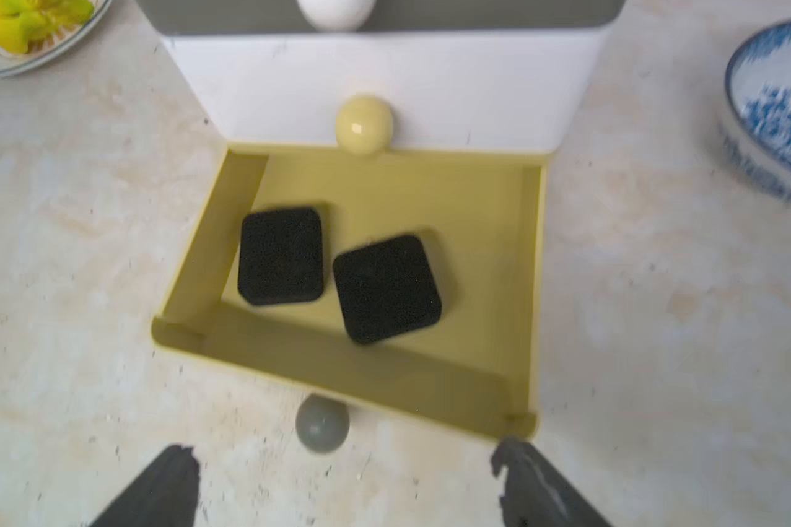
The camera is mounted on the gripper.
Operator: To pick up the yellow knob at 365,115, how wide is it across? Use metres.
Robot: About 0.03 metres
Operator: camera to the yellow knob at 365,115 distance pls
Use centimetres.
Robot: About 19 centimetres
